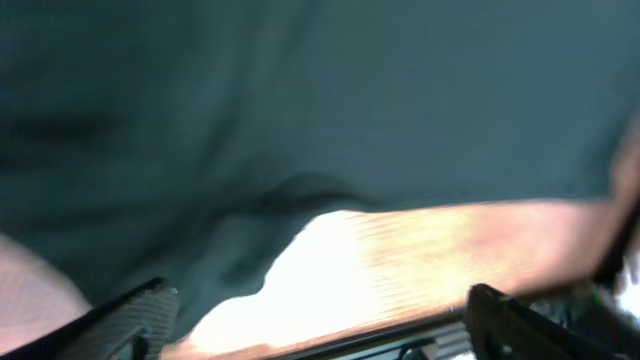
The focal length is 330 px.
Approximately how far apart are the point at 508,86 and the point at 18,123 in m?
0.323

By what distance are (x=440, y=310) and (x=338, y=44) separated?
0.999 feet

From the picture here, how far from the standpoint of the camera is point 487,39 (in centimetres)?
23.5

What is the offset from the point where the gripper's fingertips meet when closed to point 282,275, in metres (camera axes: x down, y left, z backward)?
(0.042, 0.030, -0.167)

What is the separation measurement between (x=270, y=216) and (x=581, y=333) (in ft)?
1.342

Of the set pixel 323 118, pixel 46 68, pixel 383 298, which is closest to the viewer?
pixel 46 68

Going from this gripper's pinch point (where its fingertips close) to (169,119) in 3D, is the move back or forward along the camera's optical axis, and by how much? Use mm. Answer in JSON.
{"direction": "forward", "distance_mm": 90}

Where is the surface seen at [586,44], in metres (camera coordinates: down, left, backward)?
(-0.115, -0.223, -0.270)

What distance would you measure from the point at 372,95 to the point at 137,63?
142 mm

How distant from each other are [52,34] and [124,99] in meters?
0.040

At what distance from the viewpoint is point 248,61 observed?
0.186 m

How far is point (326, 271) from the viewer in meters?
0.276

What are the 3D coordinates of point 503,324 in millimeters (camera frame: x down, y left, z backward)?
(34, -43, -77)

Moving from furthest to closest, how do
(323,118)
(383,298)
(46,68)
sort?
(383,298), (323,118), (46,68)

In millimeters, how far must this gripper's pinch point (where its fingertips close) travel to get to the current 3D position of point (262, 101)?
137

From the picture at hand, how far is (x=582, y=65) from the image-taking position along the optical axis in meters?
0.278

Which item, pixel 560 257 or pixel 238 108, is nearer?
pixel 238 108

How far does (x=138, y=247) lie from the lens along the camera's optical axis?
211mm

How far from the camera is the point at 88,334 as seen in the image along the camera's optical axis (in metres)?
0.062

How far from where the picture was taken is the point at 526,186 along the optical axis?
1.053ft

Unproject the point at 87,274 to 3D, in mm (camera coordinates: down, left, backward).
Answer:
(60, 151, -207)

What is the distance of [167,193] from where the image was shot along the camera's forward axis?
203mm

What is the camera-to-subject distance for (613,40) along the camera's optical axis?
0.913 ft

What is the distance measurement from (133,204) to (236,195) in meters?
0.062

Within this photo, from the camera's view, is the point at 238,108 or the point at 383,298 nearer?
the point at 238,108

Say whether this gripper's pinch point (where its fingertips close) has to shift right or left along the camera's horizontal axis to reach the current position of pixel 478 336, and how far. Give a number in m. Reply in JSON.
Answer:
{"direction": "right", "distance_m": 0.044}

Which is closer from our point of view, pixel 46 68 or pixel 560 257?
pixel 46 68
